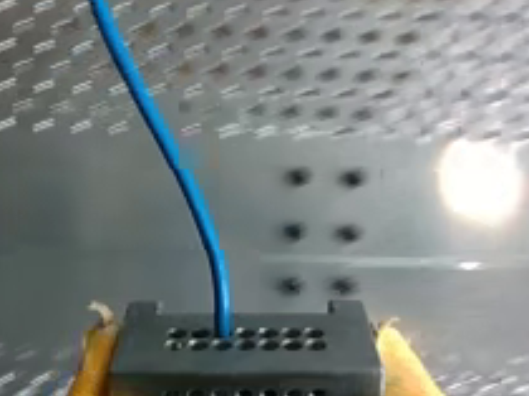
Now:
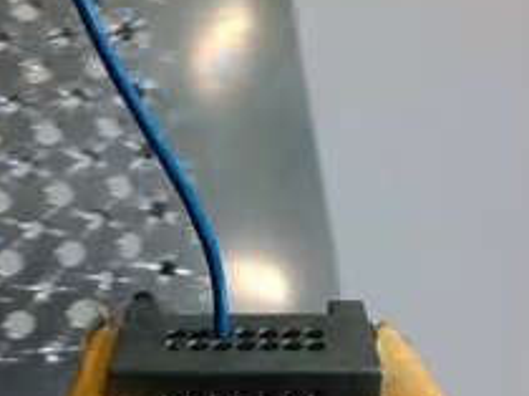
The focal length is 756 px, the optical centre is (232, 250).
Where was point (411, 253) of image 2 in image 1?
out of view
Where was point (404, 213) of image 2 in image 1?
out of view
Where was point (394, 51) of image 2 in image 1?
out of view
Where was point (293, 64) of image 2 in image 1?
out of view
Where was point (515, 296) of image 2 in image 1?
out of view
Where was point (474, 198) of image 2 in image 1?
out of view
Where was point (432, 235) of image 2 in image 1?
out of view
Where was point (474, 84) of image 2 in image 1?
out of view
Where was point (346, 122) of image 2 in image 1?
out of view
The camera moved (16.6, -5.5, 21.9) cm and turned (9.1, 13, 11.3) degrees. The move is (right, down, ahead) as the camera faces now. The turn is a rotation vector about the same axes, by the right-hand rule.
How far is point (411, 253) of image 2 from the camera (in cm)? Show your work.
Same point in image 1: out of view, so can't triangulate
Depth ≈ 28.2 cm
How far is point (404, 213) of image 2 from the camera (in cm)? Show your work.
Same point in image 1: out of view, so can't triangulate
Depth ≈ 28.1 cm
